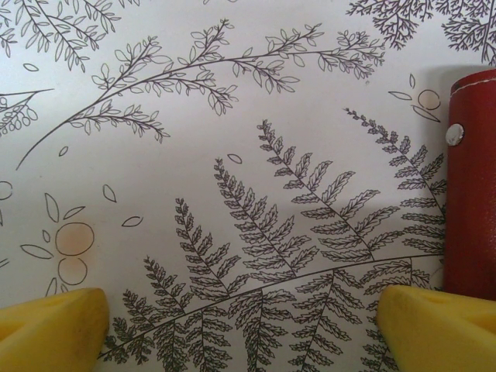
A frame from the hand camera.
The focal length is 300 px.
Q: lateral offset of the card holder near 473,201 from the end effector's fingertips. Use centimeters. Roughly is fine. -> right 6 cm
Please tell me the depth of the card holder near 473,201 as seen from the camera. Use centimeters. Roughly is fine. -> 8 cm
